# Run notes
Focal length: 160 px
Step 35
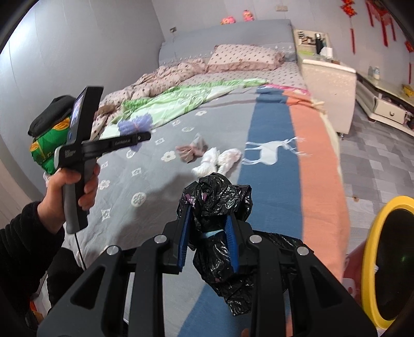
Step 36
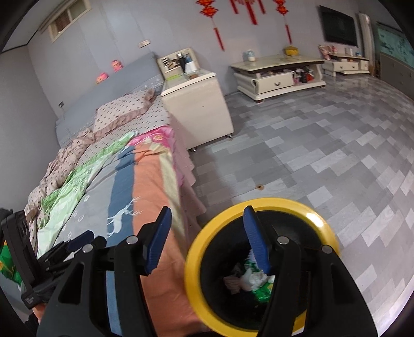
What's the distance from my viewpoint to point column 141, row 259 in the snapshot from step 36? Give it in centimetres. Around 6.8 cm.
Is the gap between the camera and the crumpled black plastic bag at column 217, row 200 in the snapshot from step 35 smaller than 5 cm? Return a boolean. false
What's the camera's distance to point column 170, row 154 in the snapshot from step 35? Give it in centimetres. It's 46.8 cm away.
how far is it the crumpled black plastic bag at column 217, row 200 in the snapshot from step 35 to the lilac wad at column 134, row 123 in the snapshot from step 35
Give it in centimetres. About 23.1 cm apart.
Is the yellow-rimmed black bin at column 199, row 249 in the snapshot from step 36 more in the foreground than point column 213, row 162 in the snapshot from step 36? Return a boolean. true
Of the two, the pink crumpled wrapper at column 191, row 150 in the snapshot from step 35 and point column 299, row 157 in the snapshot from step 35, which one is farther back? My answer is the pink crumpled wrapper at column 191, row 150 in the snapshot from step 35.
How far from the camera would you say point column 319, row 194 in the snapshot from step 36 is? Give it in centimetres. The depth is 77.4 cm.
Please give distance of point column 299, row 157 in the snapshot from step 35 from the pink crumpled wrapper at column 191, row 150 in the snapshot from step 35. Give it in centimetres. I'd say 26.9 cm.
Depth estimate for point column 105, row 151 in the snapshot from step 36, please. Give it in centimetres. Around 108.5 cm.
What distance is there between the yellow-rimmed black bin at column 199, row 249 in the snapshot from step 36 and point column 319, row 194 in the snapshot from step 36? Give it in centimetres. About 84.4 cm.
